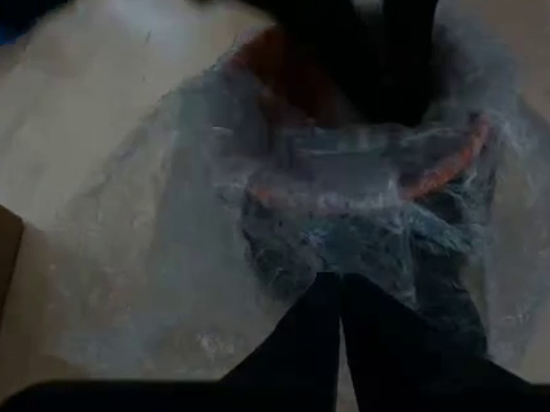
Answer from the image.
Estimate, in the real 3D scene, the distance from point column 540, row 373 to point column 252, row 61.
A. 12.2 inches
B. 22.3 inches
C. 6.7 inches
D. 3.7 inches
C. 6.7 inches
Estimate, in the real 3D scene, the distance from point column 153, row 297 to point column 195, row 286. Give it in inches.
1.0 inches
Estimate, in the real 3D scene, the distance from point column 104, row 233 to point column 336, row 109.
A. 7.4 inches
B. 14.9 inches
A. 7.4 inches
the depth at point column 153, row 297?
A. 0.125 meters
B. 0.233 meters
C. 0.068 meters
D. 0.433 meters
B. 0.233 meters
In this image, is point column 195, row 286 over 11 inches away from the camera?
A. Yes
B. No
B. No
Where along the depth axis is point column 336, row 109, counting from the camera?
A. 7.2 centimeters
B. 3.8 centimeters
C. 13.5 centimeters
C. 13.5 centimeters
